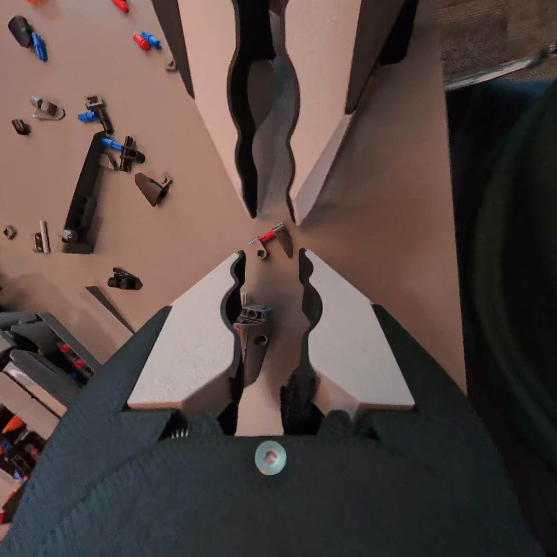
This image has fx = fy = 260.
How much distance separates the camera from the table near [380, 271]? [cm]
16.4
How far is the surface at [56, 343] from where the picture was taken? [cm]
18.7
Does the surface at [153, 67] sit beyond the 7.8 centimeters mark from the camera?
Yep.
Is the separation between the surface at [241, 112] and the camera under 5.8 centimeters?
Nope.
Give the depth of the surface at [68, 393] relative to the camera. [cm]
16.0
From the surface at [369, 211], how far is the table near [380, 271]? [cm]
3.9
